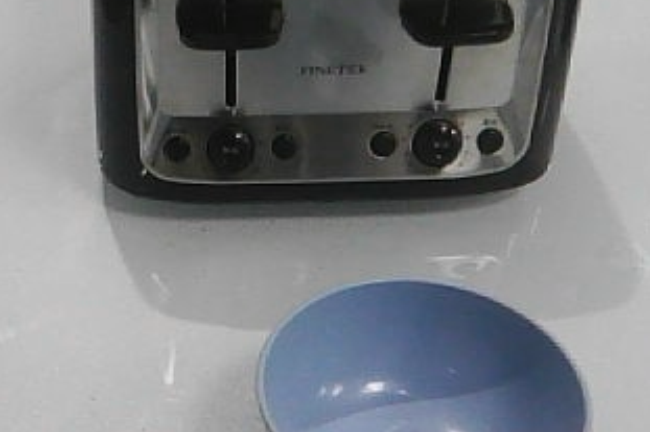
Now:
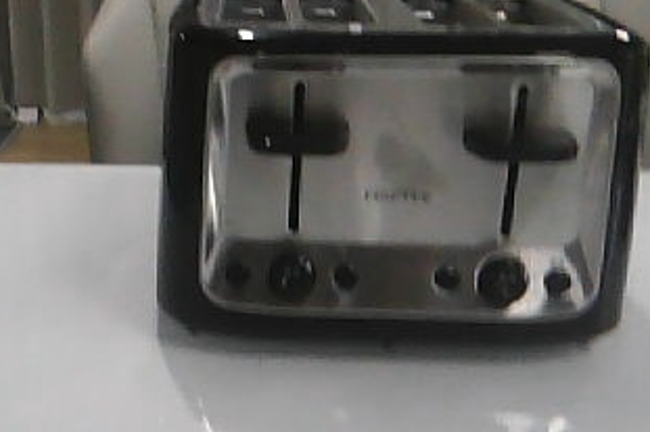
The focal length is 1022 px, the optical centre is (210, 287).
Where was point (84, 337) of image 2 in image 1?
[32, 207]
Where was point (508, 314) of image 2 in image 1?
[442, 173]
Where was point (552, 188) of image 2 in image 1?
[488, 55]
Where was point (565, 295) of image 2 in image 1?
[497, 154]
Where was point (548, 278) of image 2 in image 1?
[481, 136]
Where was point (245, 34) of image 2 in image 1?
out of view
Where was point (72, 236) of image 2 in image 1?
[9, 68]
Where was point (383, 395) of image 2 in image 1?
[321, 265]
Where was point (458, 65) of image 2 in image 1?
out of view
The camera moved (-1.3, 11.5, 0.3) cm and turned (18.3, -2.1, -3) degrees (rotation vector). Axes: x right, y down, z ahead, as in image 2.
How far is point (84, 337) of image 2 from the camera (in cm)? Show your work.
In image 1: (32, 207)
Lens distortion: small
With the camera's turn undone = (32, 207) rotated by (-18.3, 2.1, 3) degrees = (62, 529)
Shift in y = 529 − 337 = 192 px
Pixels from centre = 529 − 287 = 242 px
Depth = (focal length × move down − pixels from centre × move ahead) / shift = (1022 × 11.5 − 242 × 0.3) / 192 = (11753 − 72.6) / 192 = 11680.4 / 192 = 60.8 cm
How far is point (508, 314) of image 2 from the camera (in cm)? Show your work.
In image 1: (442, 173)
Lens distortion: small
With the camera's turn undone = (442, 173) rotated by (-18.3, 2.1, 3) degrees = (484, 517)
Shift in y = 517 − 314 = 203 px
Pixels from centre = 517 − 287 = 230 px
Depth = (focal length × move down − pixels from centre × move ahead) / shift = (1022 × 11.5 − 230 × 0.3) / 203 = (11753 − 69) / 203 = 11684 / 203 = 57.6 cm
